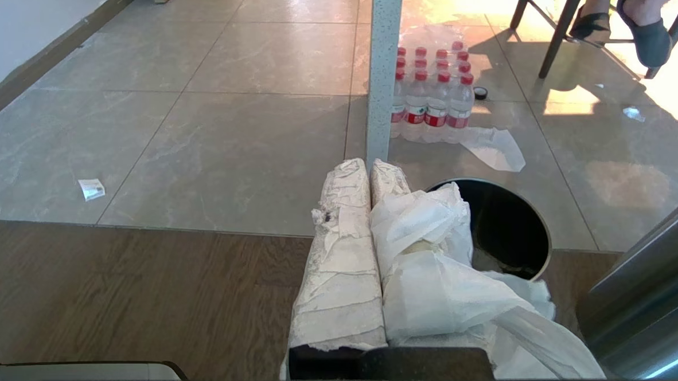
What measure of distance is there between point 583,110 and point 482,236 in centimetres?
94.5

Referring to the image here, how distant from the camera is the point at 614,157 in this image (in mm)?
1131

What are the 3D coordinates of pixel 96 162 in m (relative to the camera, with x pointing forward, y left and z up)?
(1.117, 0.742, 0.084)

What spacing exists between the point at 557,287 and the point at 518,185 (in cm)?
31.2

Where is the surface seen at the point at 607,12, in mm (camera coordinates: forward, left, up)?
(1287, -931, 616)

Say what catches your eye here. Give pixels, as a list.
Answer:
- white trash bag (443, 283)

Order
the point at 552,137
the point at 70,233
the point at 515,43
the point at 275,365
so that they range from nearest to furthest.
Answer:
the point at 275,365, the point at 70,233, the point at 552,137, the point at 515,43

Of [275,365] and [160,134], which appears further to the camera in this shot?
[160,134]

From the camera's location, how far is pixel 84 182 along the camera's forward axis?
1.053m

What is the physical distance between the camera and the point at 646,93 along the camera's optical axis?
1.387 metres

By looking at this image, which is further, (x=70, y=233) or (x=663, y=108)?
(x=663, y=108)

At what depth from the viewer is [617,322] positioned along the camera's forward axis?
71.9 centimetres

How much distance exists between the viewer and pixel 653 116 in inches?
50.53

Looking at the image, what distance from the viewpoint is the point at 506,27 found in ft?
5.825

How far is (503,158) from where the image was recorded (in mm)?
1117

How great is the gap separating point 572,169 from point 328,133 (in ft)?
2.430

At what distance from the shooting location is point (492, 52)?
62.79 inches

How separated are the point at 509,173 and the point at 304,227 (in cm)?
61.5
